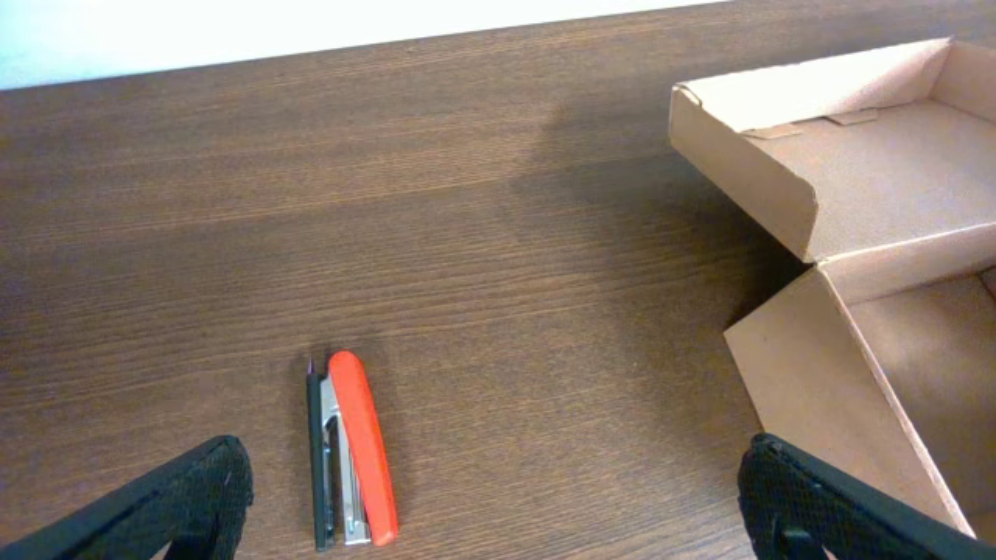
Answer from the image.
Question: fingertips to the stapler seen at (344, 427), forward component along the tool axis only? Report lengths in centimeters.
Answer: 14.1

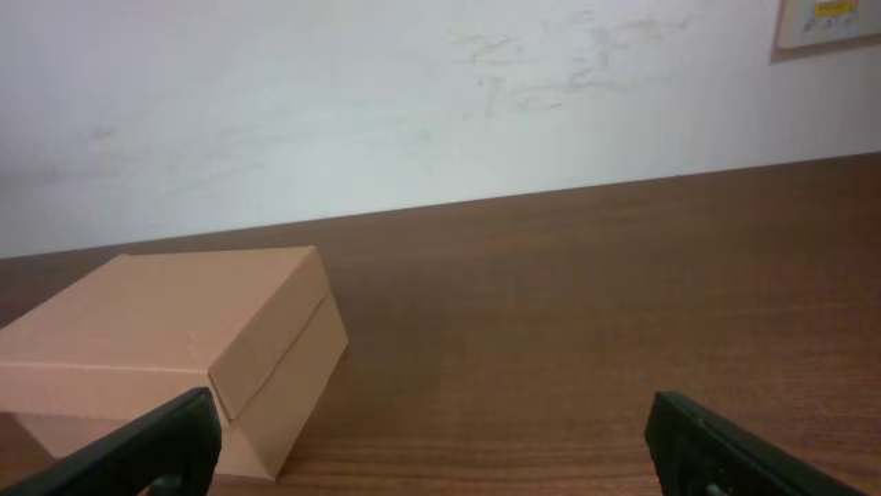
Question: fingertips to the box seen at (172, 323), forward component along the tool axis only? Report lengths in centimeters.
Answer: 16.5

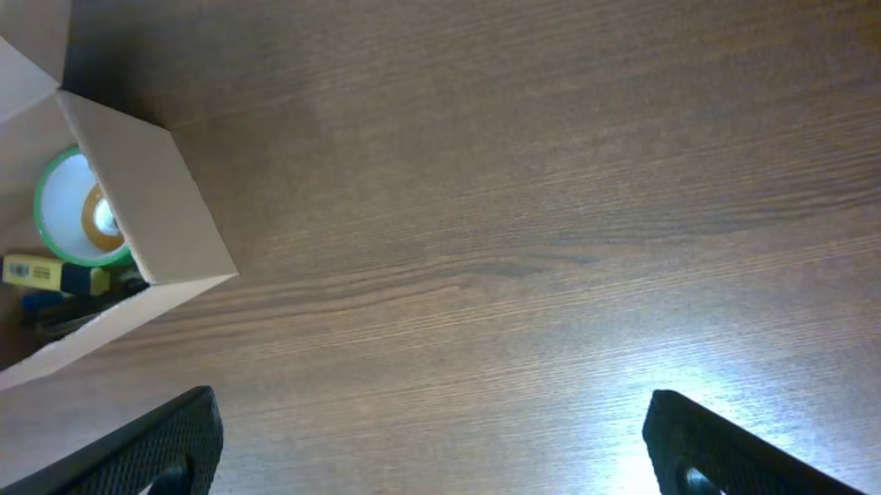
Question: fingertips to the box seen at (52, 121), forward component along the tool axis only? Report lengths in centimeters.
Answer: 23.6

